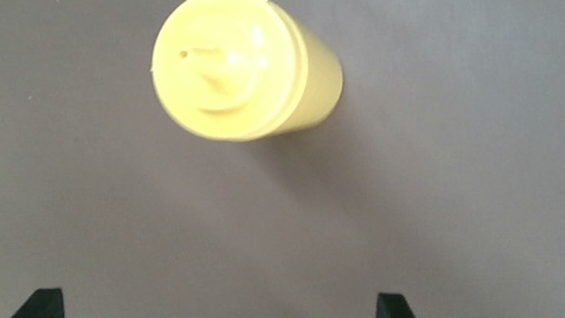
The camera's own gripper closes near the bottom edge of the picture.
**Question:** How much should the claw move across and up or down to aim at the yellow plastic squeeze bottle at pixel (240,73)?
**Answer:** Translate 3 millimetres right and 69 millimetres up.

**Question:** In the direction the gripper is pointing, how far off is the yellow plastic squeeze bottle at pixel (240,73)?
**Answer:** Close to 47 millimetres.

